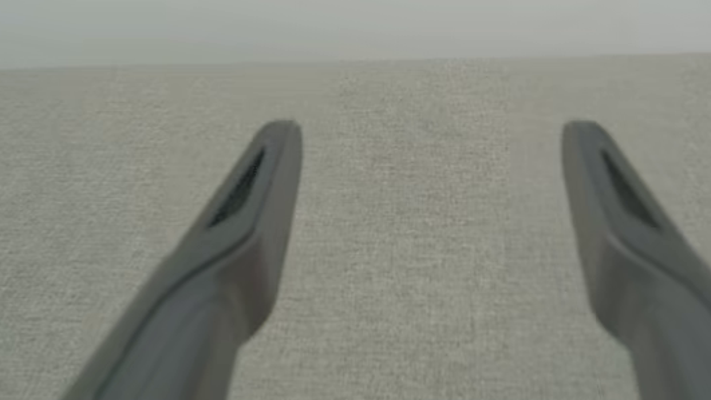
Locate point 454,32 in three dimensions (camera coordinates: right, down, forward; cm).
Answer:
(9.5, -16.1, 60.6)

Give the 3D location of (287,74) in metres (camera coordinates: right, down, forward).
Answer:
(-0.048, -0.089, 0.458)

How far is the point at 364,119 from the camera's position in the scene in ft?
1.297

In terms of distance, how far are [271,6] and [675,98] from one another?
15.07 inches

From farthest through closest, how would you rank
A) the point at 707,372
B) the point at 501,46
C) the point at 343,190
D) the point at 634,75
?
1. the point at 501,46
2. the point at 634,75
3. the point at 343,190
4. the point at 707,372

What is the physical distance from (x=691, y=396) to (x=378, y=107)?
349mm

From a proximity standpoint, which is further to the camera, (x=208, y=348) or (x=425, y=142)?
(x=425, y=142)

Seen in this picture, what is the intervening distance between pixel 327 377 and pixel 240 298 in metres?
0.181

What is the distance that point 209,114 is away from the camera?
0.417m

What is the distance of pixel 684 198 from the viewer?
0.311 m

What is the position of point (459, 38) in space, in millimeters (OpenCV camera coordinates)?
(100, -156, 609)

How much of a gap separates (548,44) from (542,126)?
26.5 centimetres

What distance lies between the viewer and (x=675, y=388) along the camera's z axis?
6.7cm

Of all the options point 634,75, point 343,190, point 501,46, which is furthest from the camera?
point 501,46

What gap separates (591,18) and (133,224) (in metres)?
0.445

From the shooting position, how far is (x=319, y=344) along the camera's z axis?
270mm

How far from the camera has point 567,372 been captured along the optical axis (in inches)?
9.83

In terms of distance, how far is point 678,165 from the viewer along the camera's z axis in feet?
1.087

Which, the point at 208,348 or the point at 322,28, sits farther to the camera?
the point at 322,28

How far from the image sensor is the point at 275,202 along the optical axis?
0.095 m

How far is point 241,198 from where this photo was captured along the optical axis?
0.311ft

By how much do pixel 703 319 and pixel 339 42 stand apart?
0.586 m

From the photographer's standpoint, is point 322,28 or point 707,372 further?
point 322,28
